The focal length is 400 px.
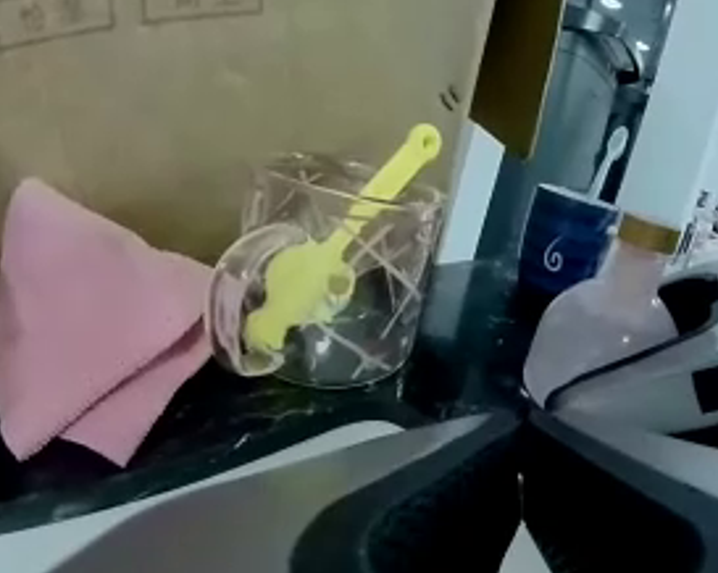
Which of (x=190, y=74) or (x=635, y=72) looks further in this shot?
(x=635, y=72)

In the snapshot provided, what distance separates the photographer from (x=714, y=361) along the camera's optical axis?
10.3 centimetres

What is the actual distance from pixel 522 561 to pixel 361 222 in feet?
0.472

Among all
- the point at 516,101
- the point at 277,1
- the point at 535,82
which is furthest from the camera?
the point at 516,101

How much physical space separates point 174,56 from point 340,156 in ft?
0.320

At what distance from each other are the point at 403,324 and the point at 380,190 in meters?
0.069

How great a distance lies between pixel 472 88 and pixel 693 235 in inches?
38.83

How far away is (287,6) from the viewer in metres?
0.158

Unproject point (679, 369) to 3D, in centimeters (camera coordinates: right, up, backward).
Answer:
(11.0, -3.6, -11.2)

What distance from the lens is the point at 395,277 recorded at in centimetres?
16.8

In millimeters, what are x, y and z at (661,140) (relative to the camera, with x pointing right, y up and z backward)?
(928, 451, -936)

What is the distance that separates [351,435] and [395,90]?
0.177 meters

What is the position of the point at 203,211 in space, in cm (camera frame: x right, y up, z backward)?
(-7.7, 3.4, -20.2)

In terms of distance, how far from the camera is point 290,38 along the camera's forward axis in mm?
168

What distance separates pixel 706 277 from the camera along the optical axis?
0.513 ft

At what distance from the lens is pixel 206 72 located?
0.164 meters

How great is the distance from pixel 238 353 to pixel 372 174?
12.3 cm

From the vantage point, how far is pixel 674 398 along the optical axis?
11.5 centimetres

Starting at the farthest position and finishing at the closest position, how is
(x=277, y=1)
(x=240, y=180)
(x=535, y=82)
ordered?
(x=535, y=82) → (x=240, y=180) → (x=277, y=1)

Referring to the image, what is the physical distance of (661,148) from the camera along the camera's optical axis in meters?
0.941

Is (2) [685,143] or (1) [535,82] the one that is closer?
(1) [535,82]

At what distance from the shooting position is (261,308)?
0.562ft

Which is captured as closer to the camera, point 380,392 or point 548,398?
point 548,398
